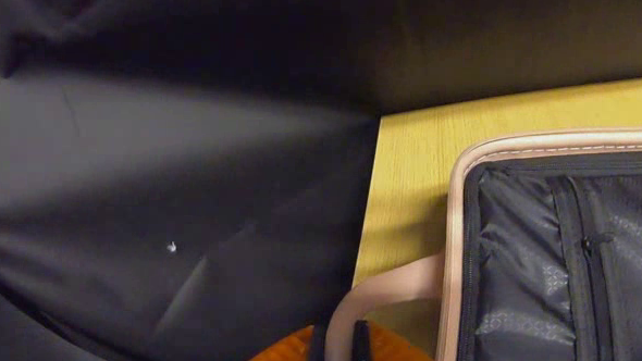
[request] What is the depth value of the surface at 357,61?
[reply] ~32.0 centimetres
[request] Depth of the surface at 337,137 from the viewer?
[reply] ~41.6 centimetres
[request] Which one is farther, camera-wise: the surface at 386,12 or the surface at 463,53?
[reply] the surface at 463,53
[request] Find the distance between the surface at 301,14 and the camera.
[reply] ~26.3 centimetres
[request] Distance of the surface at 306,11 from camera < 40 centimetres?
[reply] yes
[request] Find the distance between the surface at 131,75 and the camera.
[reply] ~28.7 centimetres
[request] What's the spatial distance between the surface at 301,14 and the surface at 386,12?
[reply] ~7.2 centimetres
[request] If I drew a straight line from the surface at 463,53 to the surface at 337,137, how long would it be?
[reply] ~18.5 centimetres
